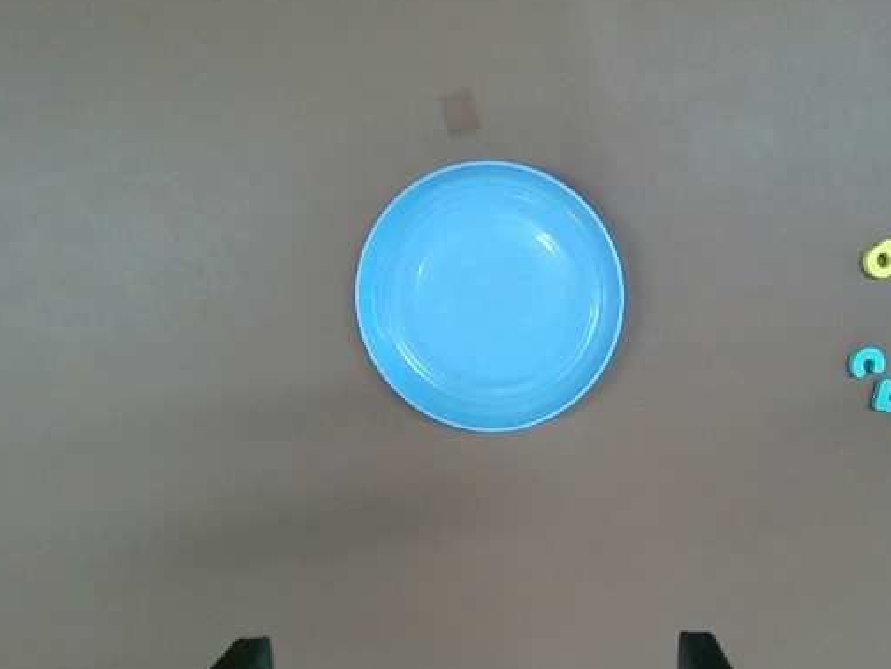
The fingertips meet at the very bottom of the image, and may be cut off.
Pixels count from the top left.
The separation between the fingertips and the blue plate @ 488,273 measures 38.2 centimeters.
